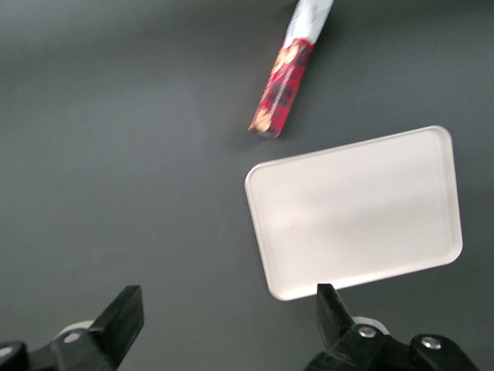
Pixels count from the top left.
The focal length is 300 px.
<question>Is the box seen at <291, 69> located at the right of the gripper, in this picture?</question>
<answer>yep</answer>
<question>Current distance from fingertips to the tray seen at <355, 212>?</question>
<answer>44.3cm</answer>
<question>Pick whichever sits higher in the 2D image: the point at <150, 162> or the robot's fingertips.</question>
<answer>the point at <150, 162></answer>
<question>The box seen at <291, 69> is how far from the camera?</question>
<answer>43.2cm</answer>
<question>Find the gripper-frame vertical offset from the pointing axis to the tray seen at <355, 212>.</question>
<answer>5.6cm down</answer>
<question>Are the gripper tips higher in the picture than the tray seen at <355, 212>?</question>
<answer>nope</answer>
